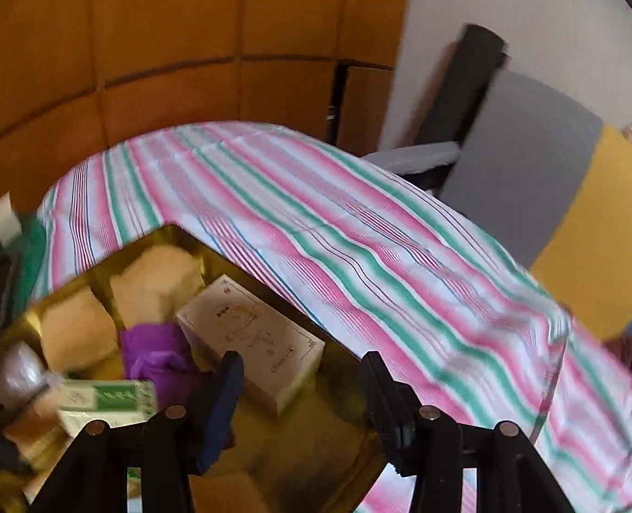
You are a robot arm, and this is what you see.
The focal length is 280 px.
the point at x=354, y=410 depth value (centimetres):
19
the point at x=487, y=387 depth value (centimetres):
20
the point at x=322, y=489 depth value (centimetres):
15
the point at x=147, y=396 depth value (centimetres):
15
